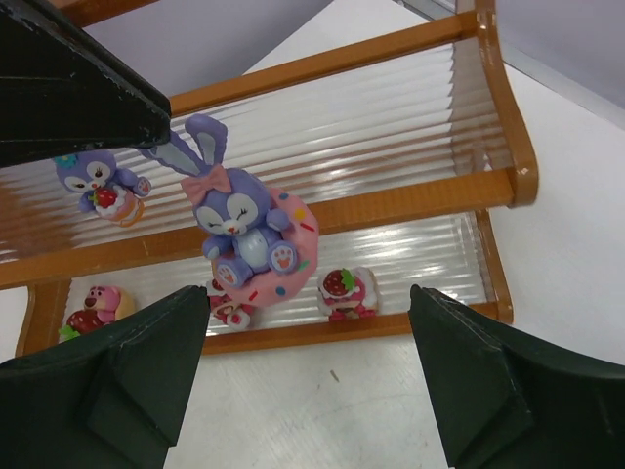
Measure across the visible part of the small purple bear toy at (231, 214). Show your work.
Real size ≈ 7.0 cm
Edges: (182, 140), (268, 269)
Size in the image = √((268 − 182)² + (269 − 140)²) = 155 px
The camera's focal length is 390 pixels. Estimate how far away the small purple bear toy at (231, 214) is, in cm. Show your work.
Distance = focal length × real size / size in the image = 390 × 7.0 / 155 = 17.6 cm
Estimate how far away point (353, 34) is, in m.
0.513
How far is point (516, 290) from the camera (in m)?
0.329
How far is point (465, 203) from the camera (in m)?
0.211
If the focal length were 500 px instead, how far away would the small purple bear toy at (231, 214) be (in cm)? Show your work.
Distance = focal length × real size / size in the image = 500 × 7.0 / 155 = 22.6 cm
